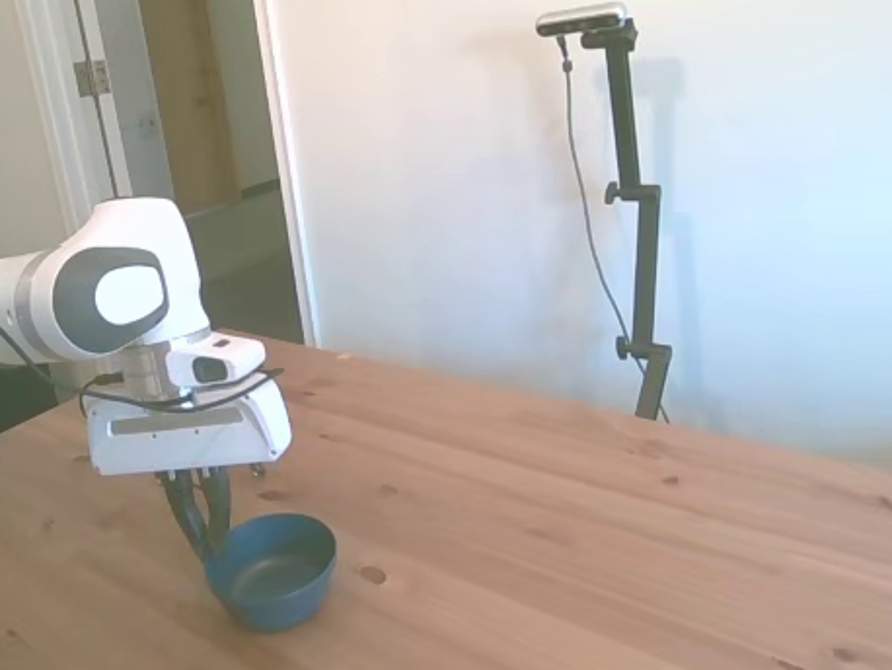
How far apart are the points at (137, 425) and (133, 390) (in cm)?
4.9
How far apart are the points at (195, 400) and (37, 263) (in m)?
0.186
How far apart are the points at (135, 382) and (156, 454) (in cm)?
8.0
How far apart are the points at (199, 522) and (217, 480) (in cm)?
4.7
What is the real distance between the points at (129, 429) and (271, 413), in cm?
14.9
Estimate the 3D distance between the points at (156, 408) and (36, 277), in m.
0.169
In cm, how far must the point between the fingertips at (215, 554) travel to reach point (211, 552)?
1.4
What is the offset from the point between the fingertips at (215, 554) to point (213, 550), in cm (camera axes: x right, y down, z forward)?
0.0, -0.9, -1.3
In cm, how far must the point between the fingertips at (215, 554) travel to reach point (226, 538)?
1.8
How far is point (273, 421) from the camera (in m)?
0.675
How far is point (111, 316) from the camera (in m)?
0.603
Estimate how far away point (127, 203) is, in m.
0.670
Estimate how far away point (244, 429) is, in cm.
68.5
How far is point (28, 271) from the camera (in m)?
0.615
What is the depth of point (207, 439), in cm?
69.8
